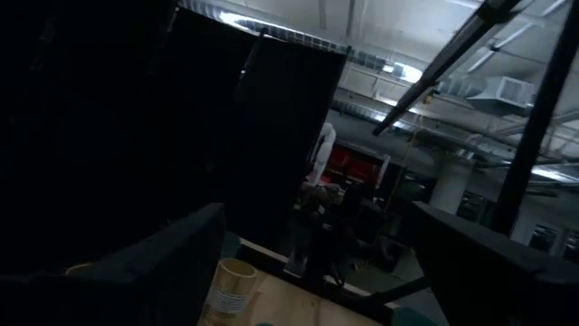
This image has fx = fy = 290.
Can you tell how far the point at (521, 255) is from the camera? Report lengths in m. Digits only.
0.07
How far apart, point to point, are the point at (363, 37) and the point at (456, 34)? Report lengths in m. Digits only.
1.24
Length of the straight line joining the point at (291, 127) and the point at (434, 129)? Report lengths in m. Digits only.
3.17
